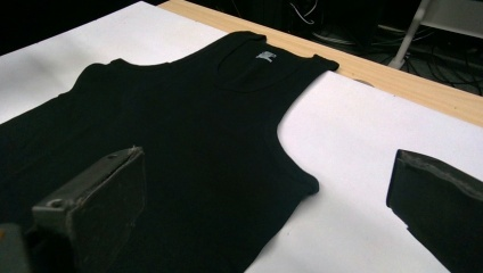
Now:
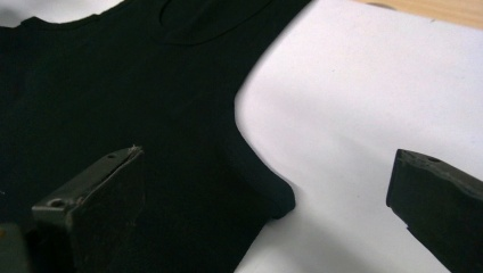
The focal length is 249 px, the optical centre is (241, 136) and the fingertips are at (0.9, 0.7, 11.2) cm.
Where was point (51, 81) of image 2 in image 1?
[142, 104]
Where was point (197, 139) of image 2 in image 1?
[255, 150]
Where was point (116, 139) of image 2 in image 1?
[198, 146]
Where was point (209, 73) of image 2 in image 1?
[258, 111]
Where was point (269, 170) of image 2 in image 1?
[302, 170]
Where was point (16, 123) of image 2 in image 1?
[121, 129]
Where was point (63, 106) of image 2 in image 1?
[155, 122]
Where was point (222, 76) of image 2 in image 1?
[268, 114]
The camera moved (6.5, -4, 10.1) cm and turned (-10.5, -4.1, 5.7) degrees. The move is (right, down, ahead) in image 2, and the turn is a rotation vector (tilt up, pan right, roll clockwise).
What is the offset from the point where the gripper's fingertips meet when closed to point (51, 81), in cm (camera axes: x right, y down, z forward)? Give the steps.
Match in image 1: (142, 104)
Lens distortion: small
Corrected for the turn = (142, 104) rotated by (10.5, 4.1, -5.7) degrees = (154, 67)
Disparity in x = 154 − 51 = 103 px
Pixels from centre = 154 − 241 = -87 px
Depth = (focal length × move right − pixels from centre × move ahead) ÷ disparity = (249 × 6.5 − (-87) × 10.1) ÷ 103 = (1618.5 − (-878.7)) ÷ 103 = 2497.2 ÷ 103 = 24.2 cm
Right of the camera ≈ -18.6 cm
Down from the camera ≈ -5.5 cm
Offset = (right, down, depth) − fingertips = (-18.6, -5.5, 24.2) − (0.9, 0.7, 11.2) = (-19.5, -6.2, 13.0) cm
Is that point where the fingertips would close? no
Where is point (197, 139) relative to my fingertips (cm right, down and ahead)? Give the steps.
Match in image 1: (255, 150)
Lens distortion: small
Corrected for the turn = (255, 150) rotated by (10.5, 4.1, -5.7) degrees = (272, 102)
Disparity in x = 272 − 197 = 75 px
Pixels from centre = 272 − 241 = 31 px
Depth = (focal length × move right − pixels from centre × move ahead) ÷ disparity = (249 × 6.5 − 31 × 10.1) ÷ 75 = (1618.5 − 313.1) ÷ 75 = 1305.4 ÷ 75 = 17.4 cm
Right of the camera = (x − centre x) × depth ÷ focal length = (197 − 241) × 17.4 ÷ 249 = -3.1 cm
Down from the camera = (y − centre y) × depth ÷ focal length = (139 − 136) × 17.4 ÷ 249 = 0.2 cm
Offset = (right, down, depth) − fingertips = (-3.1, 0.2, 17.4) − (0.9, 0.7, 11.2) = (-4.0, -0.5, 6.2) cm
Is that point where the fingertips would close? no
